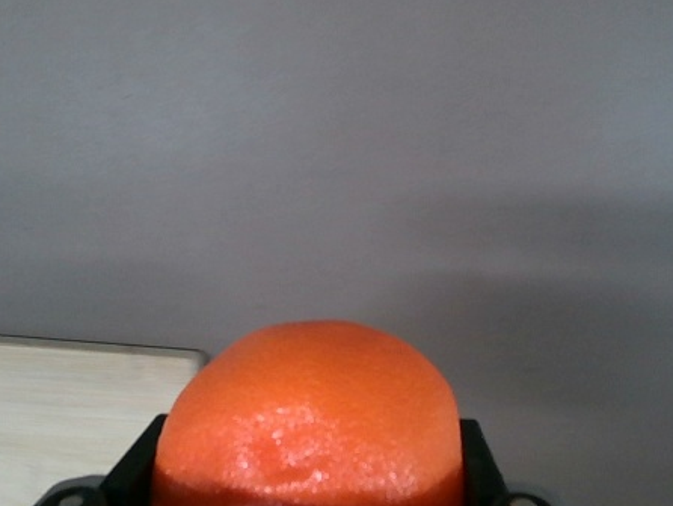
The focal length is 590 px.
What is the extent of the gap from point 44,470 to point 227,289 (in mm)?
162

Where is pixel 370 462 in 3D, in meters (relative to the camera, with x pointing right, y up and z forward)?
(0.007, -0.041, 0.115)

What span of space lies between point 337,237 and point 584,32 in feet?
0.596

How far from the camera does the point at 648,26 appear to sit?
31.6cm

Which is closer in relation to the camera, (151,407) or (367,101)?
(367,101)

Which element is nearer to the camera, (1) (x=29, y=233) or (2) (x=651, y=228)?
(2) (x=651, y=228)

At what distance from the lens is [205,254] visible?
35.3 cm

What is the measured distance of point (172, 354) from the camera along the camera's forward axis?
1.164 feet

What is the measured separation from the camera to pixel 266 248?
350mm

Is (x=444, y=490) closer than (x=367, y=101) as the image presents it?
Yes

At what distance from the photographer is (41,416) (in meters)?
0.363

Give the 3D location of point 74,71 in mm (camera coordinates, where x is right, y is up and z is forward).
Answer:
(-153, 106, 342)

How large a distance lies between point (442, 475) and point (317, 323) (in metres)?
0.044

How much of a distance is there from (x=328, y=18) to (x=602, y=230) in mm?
200

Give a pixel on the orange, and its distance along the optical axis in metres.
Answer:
(307, 422), 0.118 metres

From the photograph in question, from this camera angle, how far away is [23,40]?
0.341 meters

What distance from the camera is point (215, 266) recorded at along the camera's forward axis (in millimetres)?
354

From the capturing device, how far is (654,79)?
320mm
